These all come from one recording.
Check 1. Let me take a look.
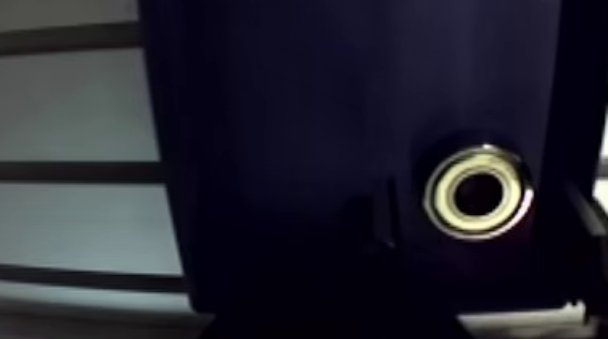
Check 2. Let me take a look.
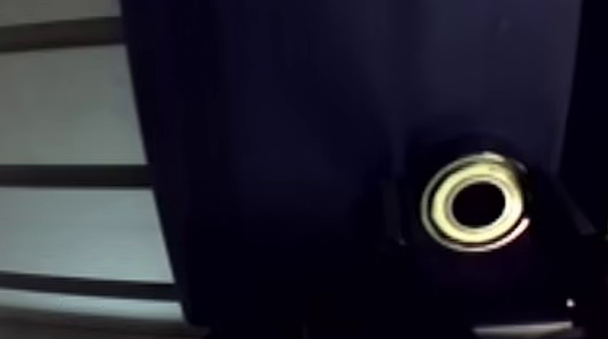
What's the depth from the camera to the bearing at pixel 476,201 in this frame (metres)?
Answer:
0.176 m
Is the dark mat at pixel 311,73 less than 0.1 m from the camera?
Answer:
nope
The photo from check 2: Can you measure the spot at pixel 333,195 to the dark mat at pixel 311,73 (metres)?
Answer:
0.040 m
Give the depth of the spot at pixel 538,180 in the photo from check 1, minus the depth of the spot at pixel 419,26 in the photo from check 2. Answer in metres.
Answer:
0.035 m
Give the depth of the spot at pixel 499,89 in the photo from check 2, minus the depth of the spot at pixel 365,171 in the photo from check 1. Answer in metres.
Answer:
-0.031 m
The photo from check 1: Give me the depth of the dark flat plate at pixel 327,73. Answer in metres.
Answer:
0.182 m
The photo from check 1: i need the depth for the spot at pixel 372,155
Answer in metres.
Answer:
0.194 m
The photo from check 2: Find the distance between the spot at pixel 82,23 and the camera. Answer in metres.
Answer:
0.177 m
